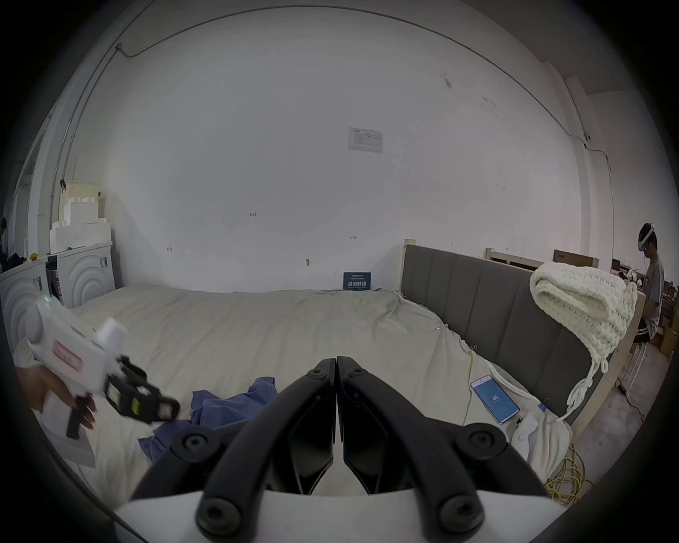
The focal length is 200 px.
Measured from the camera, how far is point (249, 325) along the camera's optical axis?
0.712 m

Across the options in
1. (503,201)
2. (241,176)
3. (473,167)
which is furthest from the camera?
(503,201)

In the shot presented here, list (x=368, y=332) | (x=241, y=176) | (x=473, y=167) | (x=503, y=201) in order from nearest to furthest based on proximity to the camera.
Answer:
(x=368, y=332)
(x=241, y=176)
(x=473, y=167)
(x=503, y=201)

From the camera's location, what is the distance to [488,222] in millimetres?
1327

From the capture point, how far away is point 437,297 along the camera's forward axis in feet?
2.616

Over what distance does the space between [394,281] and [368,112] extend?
1.163 metres

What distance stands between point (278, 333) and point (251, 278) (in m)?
0.621

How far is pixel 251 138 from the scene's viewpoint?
99.1 cm

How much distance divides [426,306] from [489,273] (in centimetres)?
39.9

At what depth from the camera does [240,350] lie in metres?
0.550

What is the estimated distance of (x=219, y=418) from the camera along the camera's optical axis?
26.8 cm

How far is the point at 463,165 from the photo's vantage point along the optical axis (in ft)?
3.953

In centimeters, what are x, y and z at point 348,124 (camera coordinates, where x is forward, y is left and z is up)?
(105.8, -5.6, 94.0)

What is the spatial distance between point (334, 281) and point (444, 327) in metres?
0.734

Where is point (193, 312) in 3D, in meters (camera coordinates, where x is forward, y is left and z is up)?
(0.758, 0.678, -0.185)

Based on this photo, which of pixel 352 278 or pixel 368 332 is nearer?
pixel 368 332

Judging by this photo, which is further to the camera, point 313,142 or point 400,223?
point 400,223

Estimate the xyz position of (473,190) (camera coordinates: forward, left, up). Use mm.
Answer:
(1253, -1030, 637)

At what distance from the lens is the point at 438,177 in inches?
47.41

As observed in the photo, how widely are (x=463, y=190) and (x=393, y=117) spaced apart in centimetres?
72.8

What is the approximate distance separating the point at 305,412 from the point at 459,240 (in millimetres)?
1582

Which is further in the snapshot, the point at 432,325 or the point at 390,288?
the point at 390,288

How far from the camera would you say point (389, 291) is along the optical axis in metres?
1.157
